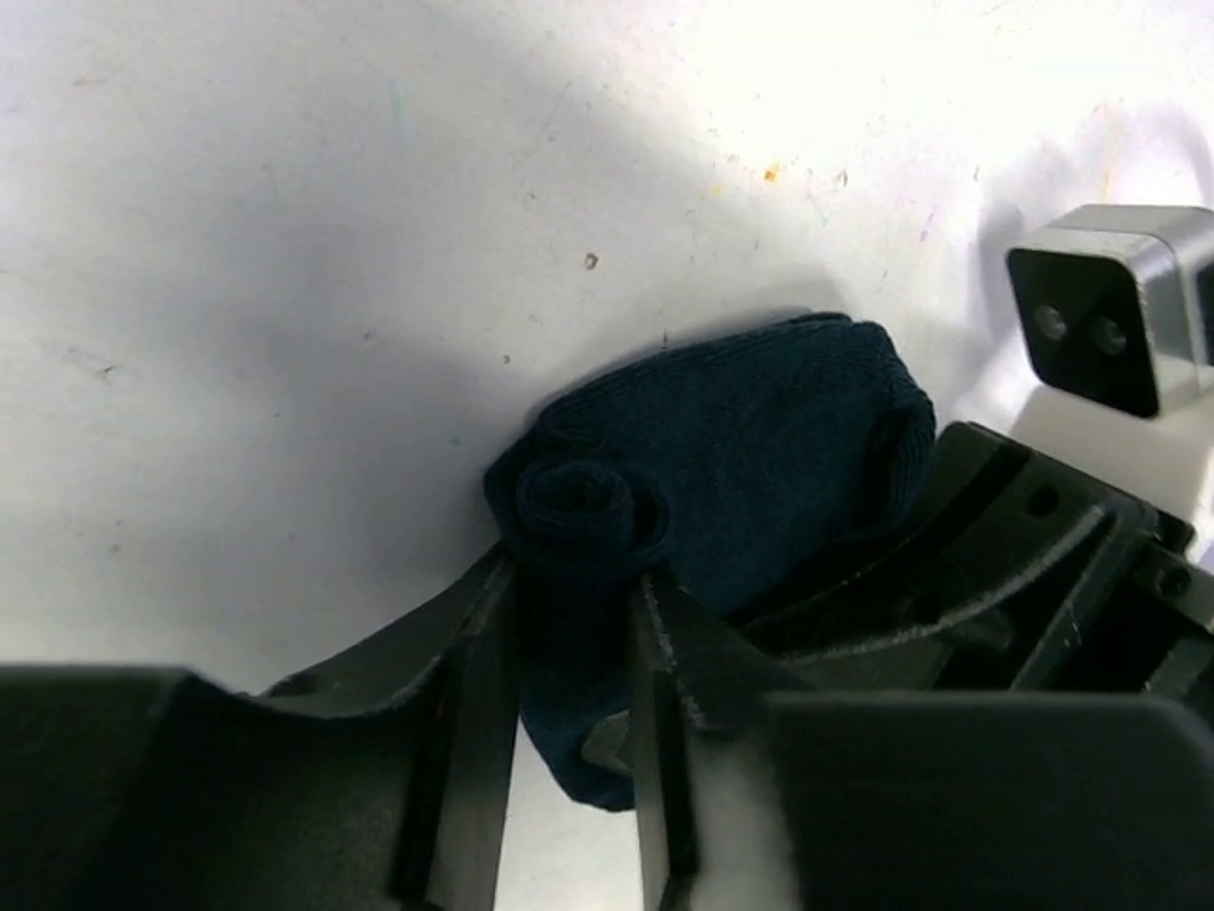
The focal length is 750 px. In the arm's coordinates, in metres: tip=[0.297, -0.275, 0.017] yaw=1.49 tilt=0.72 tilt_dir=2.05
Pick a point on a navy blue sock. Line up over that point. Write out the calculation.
Navy blue sock: pixel (717, 460)
Going straight down, the gripper lands at: (574, 548)
Error right in the image ≈ 0.034 m
Error up in the image ≈ 0.011 m
Image right, in the arm's axes = (cos(yaw), sin(yaw)) = (cos(1.49), sin(1.49)) = (0.081, 0.997)
Image up, in the arm's axes = (-sin(yaw), cos(yaw)) = (-0.997, 0.081)
Move = error right × image right + error up × image up = 0.034 × (0.081, 0.997) + 0.011 × (-0.997, 0.081) = (-0.008, 0.035) m
Target = tip + move = (0.297, -0.275) + (-0.008, 0.035) = (0.289, -0.240) m
Distance to move = √((-0.008)² + 0.035²) = 0.036 m
Lined up before moving (within 0.02 m)? 0.036 ≥ 0.02, so no
